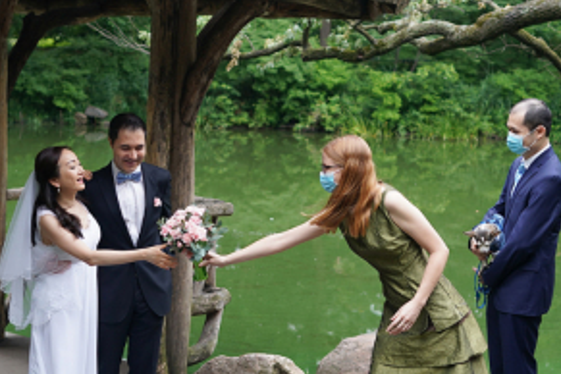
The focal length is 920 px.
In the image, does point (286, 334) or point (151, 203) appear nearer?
point (151, 203)

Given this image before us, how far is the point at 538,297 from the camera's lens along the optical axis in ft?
14.9

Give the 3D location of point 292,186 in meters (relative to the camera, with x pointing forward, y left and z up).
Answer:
(17.19, -0.21, 0.02)

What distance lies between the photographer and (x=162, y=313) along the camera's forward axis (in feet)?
15.7

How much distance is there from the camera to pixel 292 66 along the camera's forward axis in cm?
2700

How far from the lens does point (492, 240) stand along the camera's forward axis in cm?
460

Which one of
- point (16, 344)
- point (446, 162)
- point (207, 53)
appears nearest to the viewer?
point (207, 53)

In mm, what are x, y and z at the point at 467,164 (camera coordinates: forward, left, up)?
(21012, -4247, 506)

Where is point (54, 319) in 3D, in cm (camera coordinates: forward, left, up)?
(432, 105, -62)

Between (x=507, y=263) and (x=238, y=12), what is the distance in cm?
257

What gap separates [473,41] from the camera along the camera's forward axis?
8506 mm

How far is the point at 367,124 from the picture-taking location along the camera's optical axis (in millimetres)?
26625

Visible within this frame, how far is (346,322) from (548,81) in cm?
2009

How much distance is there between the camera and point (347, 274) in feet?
36.8

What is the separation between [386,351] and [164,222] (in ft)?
4.04

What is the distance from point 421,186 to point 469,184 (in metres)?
1.05

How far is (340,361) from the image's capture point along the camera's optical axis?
6.50 meters

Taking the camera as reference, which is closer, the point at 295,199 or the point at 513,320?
the point at 513,320

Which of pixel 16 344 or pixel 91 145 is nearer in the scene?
pixel 16 344

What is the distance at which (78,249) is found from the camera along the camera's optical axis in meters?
4.23

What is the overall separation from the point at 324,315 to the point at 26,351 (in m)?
3.47

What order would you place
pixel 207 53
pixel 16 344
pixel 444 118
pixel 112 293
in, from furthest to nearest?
pixel 444 118 > pixel 16 344 > pixel 207 53 > pixel 112 293

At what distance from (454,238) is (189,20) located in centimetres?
774
